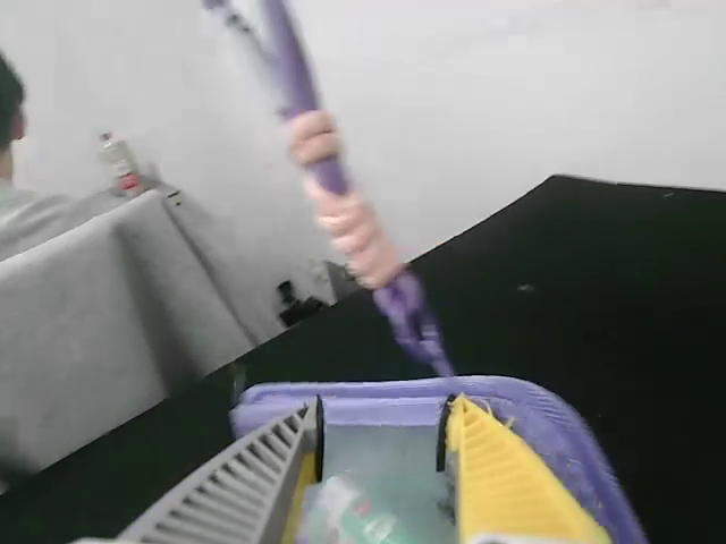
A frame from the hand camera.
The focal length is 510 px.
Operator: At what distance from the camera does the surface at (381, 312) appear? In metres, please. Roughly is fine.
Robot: roughly 0.54 metres
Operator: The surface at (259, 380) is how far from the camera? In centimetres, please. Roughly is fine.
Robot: roughly 50 centimetres
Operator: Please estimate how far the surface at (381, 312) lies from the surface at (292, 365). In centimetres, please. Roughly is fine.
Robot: roughly 11 centimetres
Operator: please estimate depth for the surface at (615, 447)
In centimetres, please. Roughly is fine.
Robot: roughly 33 centimetres
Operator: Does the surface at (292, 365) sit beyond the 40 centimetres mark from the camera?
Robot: yes
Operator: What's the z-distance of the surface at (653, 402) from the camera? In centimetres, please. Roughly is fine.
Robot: roughly 35 centimetres
